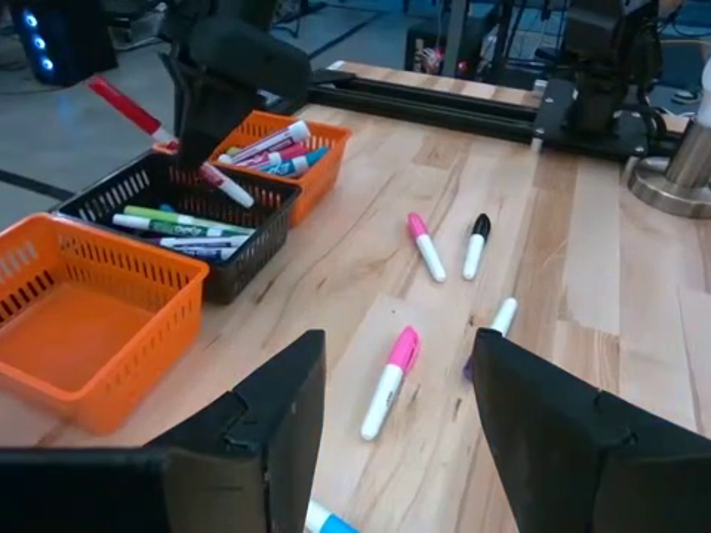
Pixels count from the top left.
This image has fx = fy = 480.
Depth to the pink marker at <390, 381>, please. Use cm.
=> 29.4
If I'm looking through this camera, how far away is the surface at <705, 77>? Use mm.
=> 424
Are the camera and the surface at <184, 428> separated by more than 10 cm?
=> nope
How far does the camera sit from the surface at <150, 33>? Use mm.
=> 3747
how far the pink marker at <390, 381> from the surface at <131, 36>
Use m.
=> 4.247
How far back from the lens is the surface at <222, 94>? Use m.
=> 0.293
